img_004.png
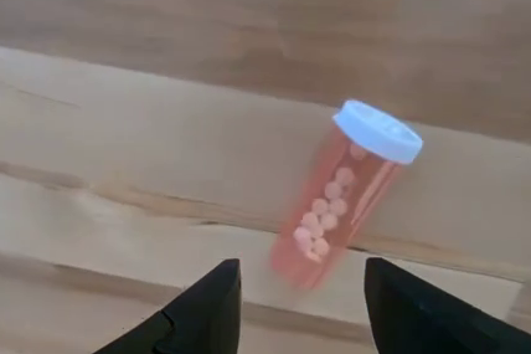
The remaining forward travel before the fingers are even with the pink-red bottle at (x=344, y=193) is 4.4 centimeters.
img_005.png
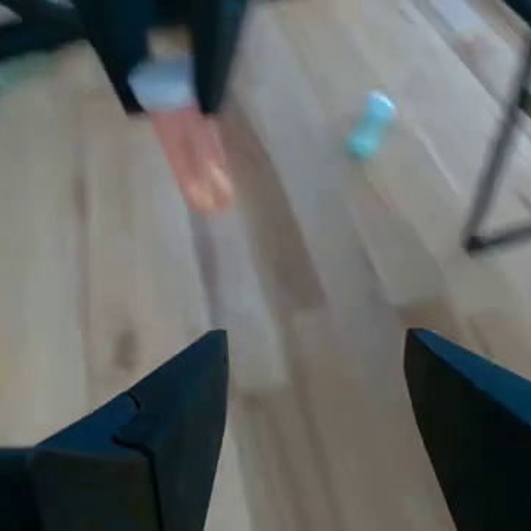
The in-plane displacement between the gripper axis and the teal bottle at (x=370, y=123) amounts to 7.2 centimeters to the right and 2.4 centimeters up.
